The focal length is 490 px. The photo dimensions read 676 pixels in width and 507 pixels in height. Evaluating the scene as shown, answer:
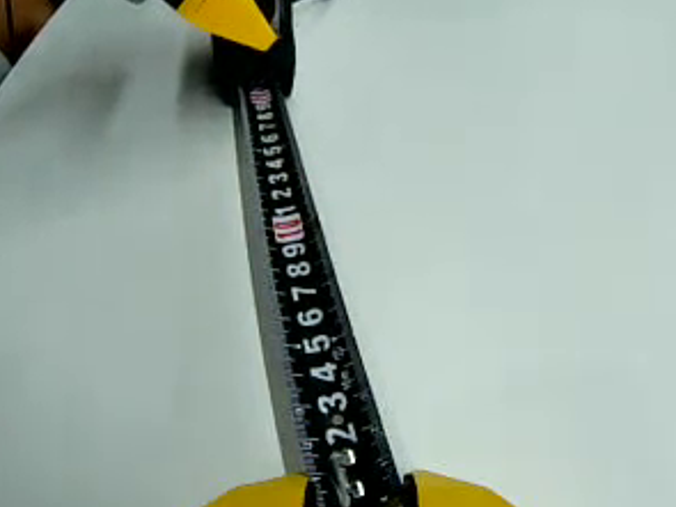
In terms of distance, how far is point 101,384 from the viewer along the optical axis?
5.95 inches

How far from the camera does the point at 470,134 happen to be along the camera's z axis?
0.800 feet

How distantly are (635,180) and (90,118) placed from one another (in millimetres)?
316

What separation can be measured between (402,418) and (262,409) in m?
0.044

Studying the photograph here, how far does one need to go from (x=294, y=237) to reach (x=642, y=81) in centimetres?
30.7

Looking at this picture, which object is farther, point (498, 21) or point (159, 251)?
point (498, 21)

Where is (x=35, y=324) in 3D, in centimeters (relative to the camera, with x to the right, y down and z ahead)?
(-12.0, 2.9, 16.5)

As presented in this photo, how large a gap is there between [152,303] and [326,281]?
0.067 metres

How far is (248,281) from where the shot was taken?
182mm

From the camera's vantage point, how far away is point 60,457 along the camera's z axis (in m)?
0.132

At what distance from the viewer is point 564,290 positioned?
0.179m

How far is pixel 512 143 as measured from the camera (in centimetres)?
24.0

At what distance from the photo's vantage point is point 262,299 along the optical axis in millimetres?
171

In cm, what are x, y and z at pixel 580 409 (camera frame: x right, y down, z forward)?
(8.3, 5.5, 14.6)

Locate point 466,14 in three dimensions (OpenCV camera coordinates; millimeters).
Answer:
(105, -198, 359)

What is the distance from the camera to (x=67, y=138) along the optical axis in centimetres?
24.5

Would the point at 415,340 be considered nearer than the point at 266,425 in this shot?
No

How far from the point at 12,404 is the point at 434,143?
0.730 feet

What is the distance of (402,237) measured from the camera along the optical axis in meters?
0.196

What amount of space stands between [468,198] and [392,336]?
0.265 feet

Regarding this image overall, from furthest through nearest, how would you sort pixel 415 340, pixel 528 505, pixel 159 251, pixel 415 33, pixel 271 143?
pixel 415 33, pixel 271 143, pixel 159 251, pixel 415 340, pixel 528 505

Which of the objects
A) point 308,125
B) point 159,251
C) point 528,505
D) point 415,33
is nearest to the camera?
point 528,505

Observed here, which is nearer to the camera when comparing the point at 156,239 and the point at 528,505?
the point at 528,505
